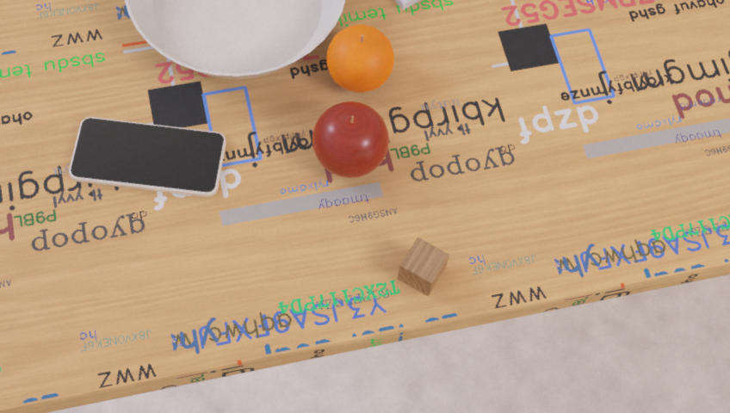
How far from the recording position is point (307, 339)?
1.145 metres

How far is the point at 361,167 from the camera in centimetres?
117.9

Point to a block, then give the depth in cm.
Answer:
(423, 266), 114.6 cm

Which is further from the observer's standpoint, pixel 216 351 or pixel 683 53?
pixel 683 53

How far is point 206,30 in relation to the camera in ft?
4.230

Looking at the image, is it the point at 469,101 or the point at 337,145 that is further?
the point at 469,101

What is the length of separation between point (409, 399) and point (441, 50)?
879mm

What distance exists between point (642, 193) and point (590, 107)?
11.3 cm

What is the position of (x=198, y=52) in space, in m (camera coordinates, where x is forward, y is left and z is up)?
(1.277, 0.180, 0.167)

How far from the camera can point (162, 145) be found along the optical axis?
122.0 centimetres

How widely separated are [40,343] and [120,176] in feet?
0.616

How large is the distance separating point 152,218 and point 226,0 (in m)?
0.274

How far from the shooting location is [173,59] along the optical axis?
4.012 ft

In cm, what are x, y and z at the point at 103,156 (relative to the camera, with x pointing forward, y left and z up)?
(121.1, 26.8, 5.2)

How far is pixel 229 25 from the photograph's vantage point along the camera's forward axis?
129.4cm

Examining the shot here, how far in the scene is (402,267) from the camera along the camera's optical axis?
1.145 metres

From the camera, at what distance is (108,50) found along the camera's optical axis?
127.7 cm
